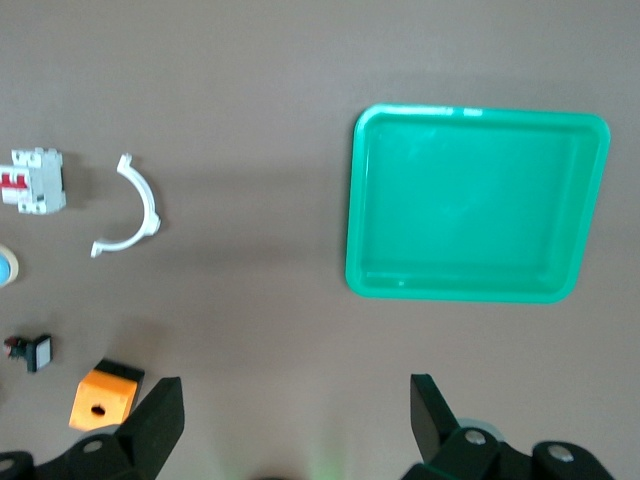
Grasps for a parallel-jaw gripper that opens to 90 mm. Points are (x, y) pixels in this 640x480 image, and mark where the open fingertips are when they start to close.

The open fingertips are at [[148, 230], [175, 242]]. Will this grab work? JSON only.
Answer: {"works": false, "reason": "finger_hits_object"}

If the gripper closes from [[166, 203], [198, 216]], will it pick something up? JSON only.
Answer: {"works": false, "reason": "misses"}

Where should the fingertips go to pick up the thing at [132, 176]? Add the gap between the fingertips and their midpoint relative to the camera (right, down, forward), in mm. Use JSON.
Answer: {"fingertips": [[139, 217], [167, 229]], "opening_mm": 41, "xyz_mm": [-240, -26, 547]}

